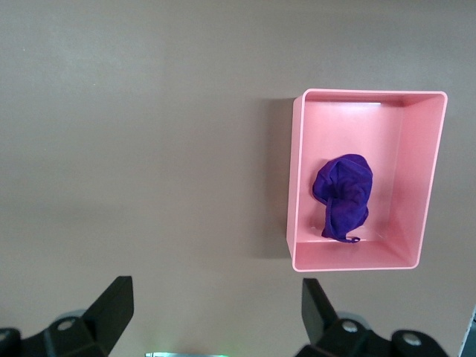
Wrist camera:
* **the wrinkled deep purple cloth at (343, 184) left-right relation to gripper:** Right
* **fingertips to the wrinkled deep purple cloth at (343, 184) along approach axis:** 387 mm
